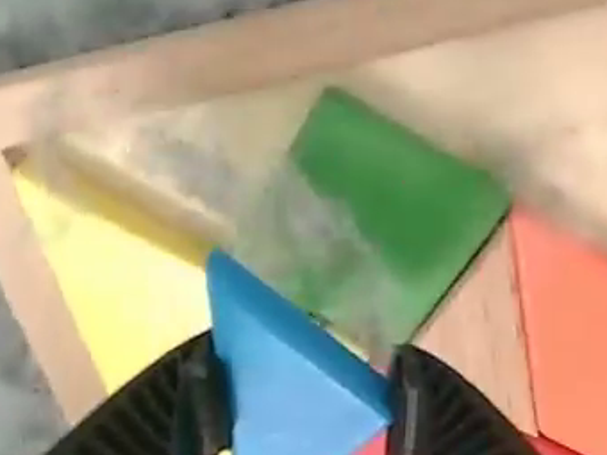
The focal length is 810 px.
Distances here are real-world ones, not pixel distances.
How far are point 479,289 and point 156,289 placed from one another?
0.057 meters

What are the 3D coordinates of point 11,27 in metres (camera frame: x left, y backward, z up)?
(0.048, -0.133, 0.033)

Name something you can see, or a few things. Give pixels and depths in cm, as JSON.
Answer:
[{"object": "square wooden tray", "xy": [320, 13], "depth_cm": 12.3}]

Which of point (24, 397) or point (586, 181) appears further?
point (24, 397)

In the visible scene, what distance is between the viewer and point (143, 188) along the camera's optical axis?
0.142m

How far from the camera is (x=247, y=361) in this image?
0.120 m

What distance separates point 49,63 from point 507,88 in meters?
0.075

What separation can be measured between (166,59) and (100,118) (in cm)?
1.6

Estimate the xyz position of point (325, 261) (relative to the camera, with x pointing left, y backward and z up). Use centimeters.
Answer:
(-0.4, -13.8, -0.6)

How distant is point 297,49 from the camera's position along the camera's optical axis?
0.413 feet

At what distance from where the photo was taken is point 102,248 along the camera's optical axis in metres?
0.143

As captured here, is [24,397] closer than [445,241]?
No

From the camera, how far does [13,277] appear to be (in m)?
0.147

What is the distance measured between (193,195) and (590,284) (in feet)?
0.231

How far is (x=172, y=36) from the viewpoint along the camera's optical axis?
0.419 ft

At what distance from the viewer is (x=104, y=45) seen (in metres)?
0.133

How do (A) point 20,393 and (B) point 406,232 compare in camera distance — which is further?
(A) point 20,393

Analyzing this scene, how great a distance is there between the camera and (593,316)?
5.57 inches
